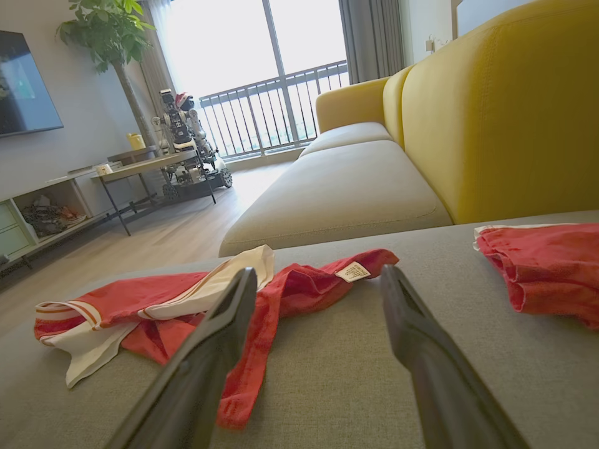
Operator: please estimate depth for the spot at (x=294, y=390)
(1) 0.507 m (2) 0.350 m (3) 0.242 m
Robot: (3) 0.242 m
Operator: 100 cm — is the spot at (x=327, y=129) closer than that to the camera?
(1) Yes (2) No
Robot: (2) No
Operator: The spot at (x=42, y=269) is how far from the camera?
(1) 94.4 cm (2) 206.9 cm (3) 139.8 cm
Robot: (2) 206.9 cm
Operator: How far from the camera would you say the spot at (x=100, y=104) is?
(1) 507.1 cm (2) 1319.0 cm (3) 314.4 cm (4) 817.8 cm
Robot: (3) 314.4 cm
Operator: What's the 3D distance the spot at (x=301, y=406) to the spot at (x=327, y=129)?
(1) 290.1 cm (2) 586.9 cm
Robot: (1) 290.1 cm
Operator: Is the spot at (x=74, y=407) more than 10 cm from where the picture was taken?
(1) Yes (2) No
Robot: (1) Yes
